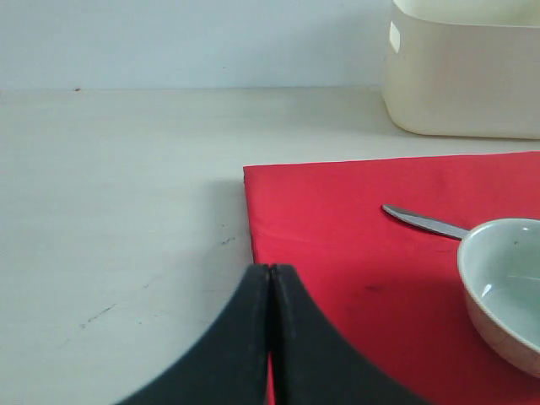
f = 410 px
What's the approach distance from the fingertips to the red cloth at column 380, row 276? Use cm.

about 17.7cm

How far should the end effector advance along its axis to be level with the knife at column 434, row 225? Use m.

about 0.226m

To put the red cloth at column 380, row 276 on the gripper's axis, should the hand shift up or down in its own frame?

down

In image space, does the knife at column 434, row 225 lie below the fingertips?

no

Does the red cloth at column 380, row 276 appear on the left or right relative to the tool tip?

right

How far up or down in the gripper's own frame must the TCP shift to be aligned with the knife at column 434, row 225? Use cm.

down by 8.9cm

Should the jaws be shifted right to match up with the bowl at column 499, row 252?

yes

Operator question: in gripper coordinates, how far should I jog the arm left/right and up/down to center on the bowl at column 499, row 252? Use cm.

right by 16.6cm, then down by 8.1cm

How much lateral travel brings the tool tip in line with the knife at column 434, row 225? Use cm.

right by 14.2cm

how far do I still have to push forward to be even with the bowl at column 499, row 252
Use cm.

about 16.6cm

